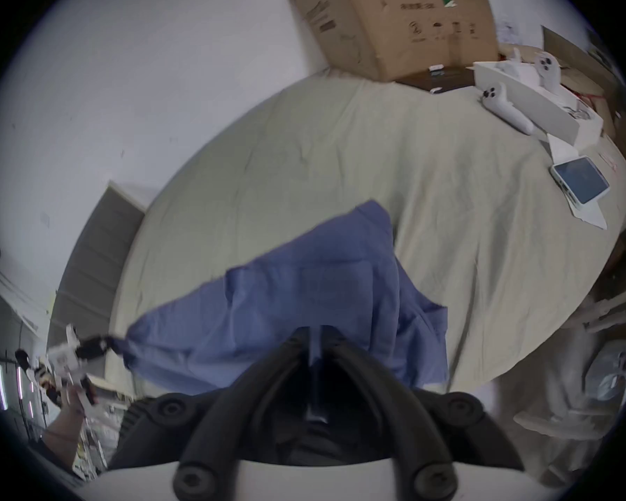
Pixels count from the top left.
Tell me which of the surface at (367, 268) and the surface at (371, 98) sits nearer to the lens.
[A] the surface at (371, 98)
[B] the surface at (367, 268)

B

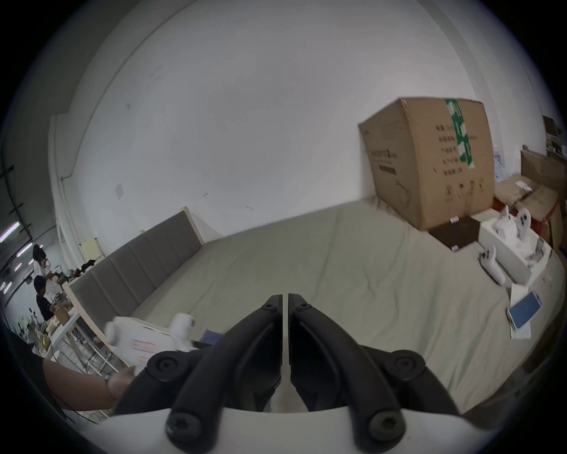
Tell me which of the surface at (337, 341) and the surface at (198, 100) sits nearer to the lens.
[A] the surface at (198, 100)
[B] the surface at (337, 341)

B

